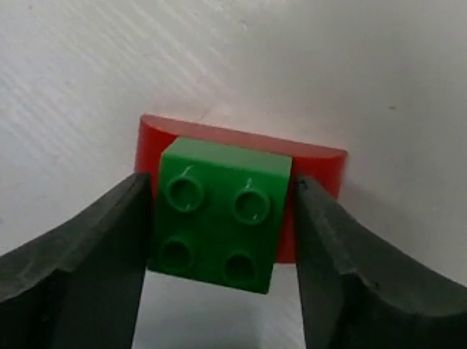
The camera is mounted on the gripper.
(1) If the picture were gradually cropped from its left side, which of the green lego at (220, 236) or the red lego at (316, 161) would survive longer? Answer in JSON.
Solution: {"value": "the red lego"}
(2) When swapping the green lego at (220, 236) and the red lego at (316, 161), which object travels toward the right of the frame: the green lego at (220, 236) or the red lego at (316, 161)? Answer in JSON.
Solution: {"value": "the green lego"}
